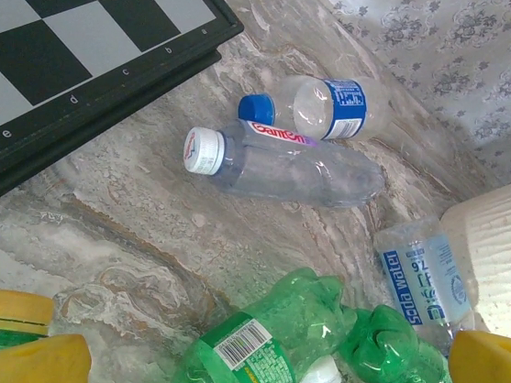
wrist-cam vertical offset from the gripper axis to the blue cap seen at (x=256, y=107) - up 1.1 inches
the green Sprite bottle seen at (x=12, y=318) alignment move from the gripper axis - left 4.4 inches; down 1.4 inches
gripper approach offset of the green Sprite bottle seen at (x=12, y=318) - 2.0 inches
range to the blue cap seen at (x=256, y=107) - 11.3 inches
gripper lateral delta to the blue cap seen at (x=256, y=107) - left 0.3 inches
